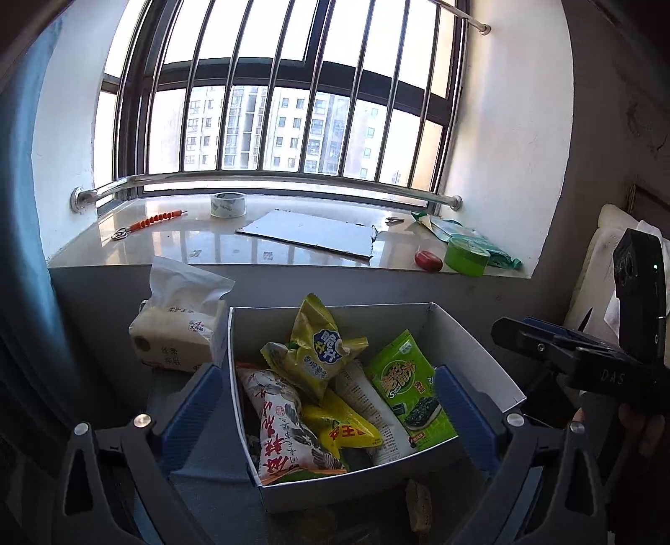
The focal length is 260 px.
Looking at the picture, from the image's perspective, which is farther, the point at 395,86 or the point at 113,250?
the point at 395,86

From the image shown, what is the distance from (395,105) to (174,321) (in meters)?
0.86

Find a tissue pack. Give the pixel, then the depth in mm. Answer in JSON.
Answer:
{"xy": [180, 330], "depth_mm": 289}

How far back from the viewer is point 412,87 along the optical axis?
0.64 meters

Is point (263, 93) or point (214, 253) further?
point (263, 93)

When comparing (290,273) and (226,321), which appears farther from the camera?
(290,273)

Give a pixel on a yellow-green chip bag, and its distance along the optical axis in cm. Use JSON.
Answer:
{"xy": [318, 348], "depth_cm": 28.3}

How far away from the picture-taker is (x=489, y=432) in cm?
6.0

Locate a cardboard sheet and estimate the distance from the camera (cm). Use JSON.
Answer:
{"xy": [310, 232], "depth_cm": 54.2}

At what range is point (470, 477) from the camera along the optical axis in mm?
232

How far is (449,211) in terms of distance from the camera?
0.94 meters

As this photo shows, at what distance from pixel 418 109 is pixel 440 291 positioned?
659 mm

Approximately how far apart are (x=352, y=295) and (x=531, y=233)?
23.30 inches

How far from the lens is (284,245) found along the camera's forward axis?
468mm

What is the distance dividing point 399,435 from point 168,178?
0.85 meters

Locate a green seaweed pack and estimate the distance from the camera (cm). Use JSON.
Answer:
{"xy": [413, 387], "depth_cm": 28.0}

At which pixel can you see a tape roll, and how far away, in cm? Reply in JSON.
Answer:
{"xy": [227, 204], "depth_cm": 56.8}

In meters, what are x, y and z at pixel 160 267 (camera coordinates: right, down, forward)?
(-0.241, -0.033, 0.308)

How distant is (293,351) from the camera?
27.6 cm

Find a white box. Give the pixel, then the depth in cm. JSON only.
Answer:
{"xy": [465, 338], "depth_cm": 31.1}

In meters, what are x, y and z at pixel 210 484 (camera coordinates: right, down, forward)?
(-0.129, 0.209, 0.196)

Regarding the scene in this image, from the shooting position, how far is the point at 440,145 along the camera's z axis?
828 millimetres

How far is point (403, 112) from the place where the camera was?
695 millimetres
